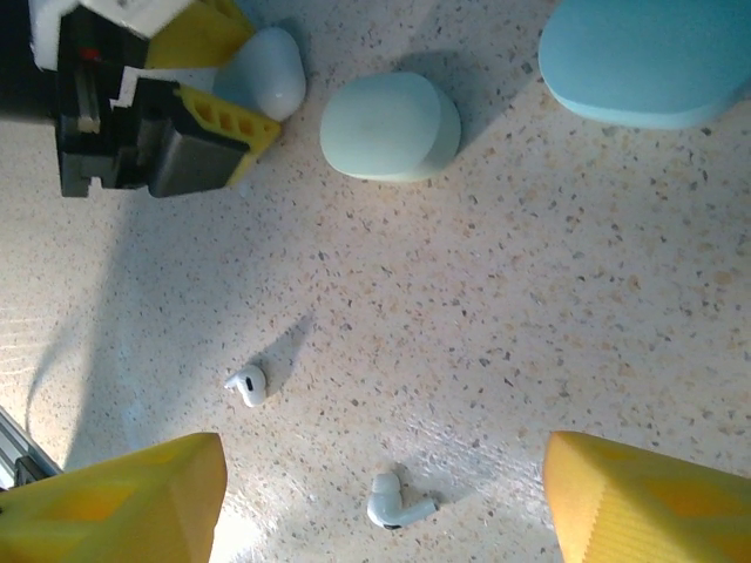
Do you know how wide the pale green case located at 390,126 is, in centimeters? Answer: Approximately 4.1 centimeters.
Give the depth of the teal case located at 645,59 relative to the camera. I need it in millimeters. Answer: Depth: 127 millimeters.
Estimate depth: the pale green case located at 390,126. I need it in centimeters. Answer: I'd estimate 17.6 centimeters.
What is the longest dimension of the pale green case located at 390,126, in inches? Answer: Maybe 2.4 inches.
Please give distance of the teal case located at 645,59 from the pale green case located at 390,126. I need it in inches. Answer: 3.4 inches or so.
